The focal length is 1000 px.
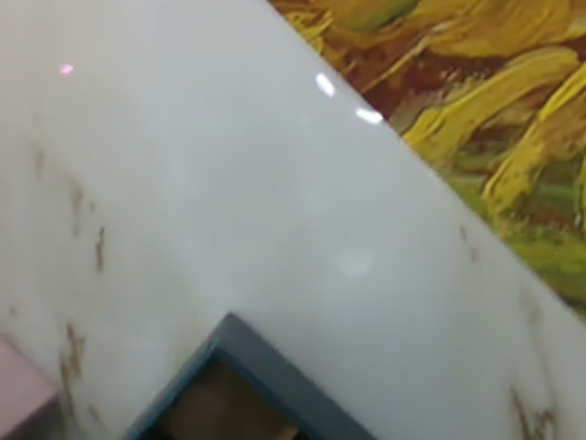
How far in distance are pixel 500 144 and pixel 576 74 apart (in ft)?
0.095

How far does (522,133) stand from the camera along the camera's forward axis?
0.958 ft

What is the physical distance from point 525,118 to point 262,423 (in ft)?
0.382

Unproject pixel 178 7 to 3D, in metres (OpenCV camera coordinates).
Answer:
(-0.033, -0.061, 0.290)

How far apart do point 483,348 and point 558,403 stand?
0.027 meters

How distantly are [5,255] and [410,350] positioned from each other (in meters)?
0.122

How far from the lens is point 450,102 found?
0.292m

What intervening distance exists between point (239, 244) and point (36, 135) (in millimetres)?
68

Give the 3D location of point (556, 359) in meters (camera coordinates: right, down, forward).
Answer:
(0.076, 0.041, 0.294)

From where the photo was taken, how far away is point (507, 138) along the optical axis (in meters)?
0.292

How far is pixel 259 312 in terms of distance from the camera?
11.52 inches

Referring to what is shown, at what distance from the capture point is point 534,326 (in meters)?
0.293

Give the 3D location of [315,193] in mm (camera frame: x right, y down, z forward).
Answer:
(6, -8, 292)

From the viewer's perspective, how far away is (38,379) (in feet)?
0.935

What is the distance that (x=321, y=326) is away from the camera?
293 millimetres

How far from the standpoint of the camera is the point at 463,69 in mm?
292

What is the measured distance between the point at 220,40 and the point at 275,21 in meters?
0.017

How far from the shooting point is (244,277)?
11.50 inches
